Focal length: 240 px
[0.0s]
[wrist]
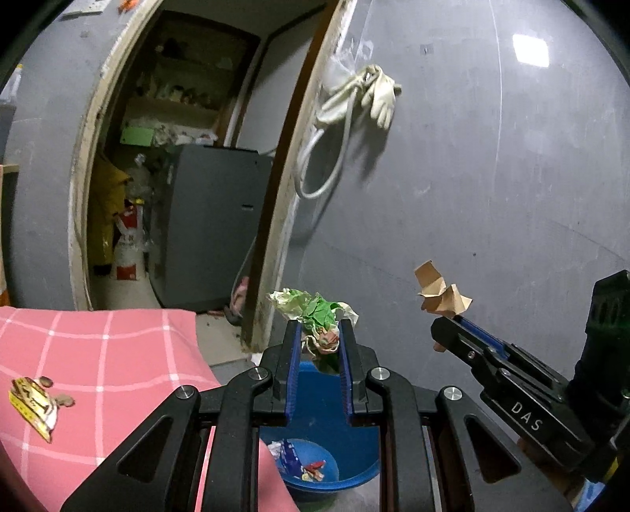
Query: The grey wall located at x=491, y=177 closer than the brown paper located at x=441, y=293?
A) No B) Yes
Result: A)
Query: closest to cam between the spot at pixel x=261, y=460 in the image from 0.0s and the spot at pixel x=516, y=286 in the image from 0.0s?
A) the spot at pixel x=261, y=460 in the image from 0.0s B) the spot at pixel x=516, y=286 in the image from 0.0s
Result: A)
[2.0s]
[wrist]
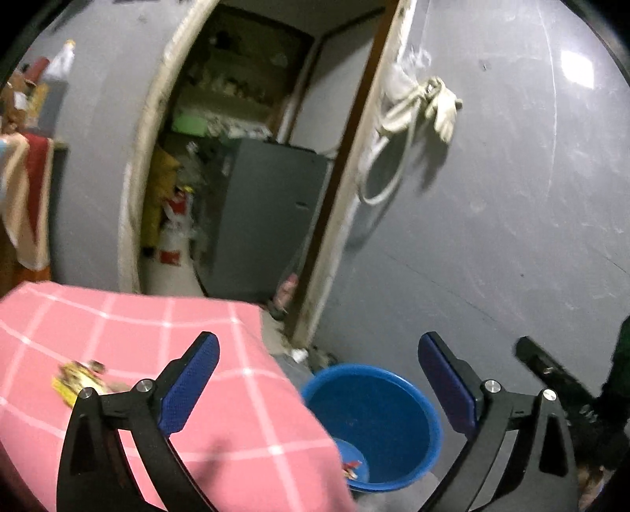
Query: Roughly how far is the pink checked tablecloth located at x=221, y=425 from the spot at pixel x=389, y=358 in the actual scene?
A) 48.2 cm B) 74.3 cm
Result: B)
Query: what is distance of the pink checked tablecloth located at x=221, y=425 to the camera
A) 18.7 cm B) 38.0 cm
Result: A)
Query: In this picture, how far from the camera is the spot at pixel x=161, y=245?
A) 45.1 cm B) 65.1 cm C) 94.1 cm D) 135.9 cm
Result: D)
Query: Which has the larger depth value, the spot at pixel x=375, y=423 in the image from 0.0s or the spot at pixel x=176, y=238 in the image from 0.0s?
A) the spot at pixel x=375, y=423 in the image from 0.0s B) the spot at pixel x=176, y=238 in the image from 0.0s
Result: B)
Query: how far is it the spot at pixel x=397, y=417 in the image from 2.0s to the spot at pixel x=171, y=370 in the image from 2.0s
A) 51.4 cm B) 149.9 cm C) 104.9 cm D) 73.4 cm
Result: A)
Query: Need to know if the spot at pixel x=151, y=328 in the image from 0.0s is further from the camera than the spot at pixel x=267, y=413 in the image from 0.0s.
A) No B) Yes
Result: B)
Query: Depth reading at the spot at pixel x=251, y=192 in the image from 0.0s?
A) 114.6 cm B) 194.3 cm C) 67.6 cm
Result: A)
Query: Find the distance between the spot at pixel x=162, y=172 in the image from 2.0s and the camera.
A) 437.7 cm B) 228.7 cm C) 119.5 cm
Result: C)
